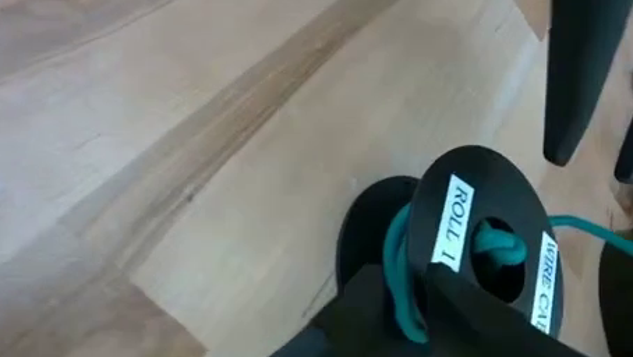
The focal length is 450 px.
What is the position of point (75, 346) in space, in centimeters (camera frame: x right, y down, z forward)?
(-4.8, 3.4, 9.2)

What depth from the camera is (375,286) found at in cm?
8.7

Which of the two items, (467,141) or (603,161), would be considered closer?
(467,141)

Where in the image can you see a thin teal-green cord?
(398,274)

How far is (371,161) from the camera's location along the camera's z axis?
0.505 ft

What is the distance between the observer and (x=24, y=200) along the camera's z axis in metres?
0.094

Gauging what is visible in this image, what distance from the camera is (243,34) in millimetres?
138

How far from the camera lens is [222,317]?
0.110 m

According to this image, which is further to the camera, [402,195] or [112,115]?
[402,195]

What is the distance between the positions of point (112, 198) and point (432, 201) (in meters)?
0.076

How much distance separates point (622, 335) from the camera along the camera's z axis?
0.685 ft

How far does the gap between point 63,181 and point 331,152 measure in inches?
2.92

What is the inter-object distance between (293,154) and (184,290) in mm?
51

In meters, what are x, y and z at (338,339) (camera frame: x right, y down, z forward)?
(0.003, 0.024, 0.065)

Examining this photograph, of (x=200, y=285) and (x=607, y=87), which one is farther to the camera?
(x=607, y=87)

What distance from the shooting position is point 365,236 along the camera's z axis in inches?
5.47

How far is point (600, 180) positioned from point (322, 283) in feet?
0.709

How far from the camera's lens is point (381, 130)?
16.1 cm
